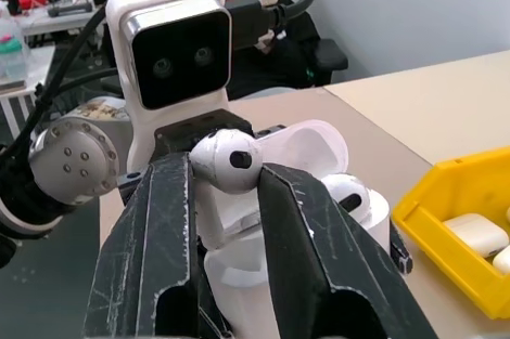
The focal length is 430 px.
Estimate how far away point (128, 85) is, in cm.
17.8
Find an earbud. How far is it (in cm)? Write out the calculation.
Position in the image: (227, 157)
Edges: (213, 185), (245, 133)
Size in the image = √((245 − 213)² + (185 − 133)²) = 61 px
Physical size ≈ 1.4 cm
Depth = focal length × physical size ÷ size in the image = 430 × 1.4 ÷ 61 = 9.9 cm
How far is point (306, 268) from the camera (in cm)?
6.5
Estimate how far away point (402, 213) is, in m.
0.372
